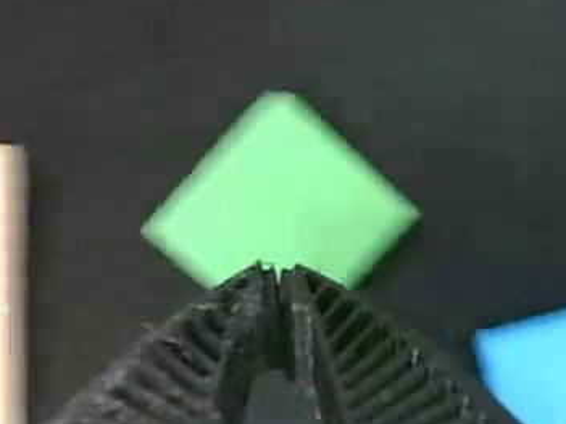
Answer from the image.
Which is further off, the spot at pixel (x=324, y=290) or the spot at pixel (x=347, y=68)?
spot at pixel (x=347, y=68)
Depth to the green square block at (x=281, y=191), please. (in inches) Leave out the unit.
5.4
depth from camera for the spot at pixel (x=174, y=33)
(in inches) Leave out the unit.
5.7
